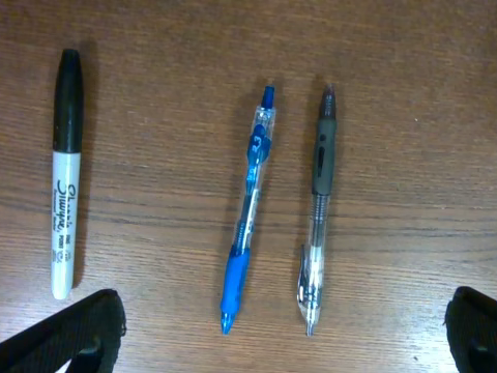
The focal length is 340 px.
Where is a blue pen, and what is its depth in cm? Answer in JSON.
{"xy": [264, 114], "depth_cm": 17.0}
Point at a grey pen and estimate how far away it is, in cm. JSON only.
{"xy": [313, 257], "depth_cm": 19.1}
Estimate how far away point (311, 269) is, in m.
0.192
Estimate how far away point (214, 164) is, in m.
0.185
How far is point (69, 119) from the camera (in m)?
0.167
